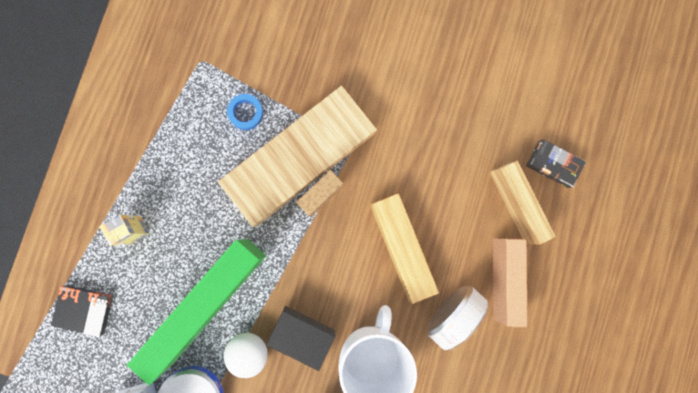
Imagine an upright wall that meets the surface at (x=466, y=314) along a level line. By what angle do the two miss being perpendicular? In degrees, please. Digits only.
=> 12
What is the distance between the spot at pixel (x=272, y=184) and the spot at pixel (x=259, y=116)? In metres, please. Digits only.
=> 0.102
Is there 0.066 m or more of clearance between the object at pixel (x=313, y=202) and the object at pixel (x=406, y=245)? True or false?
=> false
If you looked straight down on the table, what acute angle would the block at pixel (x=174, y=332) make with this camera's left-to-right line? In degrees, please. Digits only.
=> 49
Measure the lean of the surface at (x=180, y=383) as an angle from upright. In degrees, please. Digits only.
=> 90
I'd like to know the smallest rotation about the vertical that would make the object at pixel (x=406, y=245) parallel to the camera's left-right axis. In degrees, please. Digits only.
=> 68
